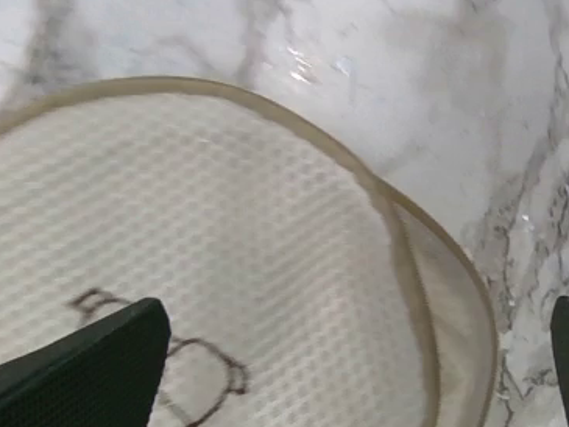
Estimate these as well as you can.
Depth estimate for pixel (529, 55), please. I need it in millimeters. Approx. 262 millimetres.
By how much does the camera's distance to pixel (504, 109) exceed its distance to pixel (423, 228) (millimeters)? Approx. 42 millimetres.
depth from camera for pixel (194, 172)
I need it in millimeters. Approx. 212 millimetres.
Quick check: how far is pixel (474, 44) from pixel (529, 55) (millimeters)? Approx. 23 millimetres.
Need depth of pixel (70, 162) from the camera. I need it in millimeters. Approx. 210 millimetres.
